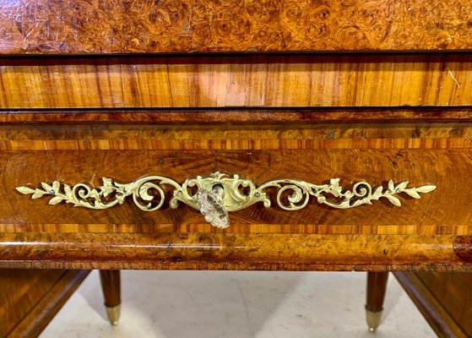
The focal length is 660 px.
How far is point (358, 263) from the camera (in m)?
0.703
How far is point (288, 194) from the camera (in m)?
0.702
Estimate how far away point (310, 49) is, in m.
0.634
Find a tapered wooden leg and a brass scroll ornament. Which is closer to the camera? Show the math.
Tapered wooden leg: pixel (375, 297), depth ≈ 108.1 cm
Brass scroll ornament: pixel (219, 193), depth ≈ 68.4 cm
Depths: 68.4 < 108.1
Closer to the camera: brass scroll ornament
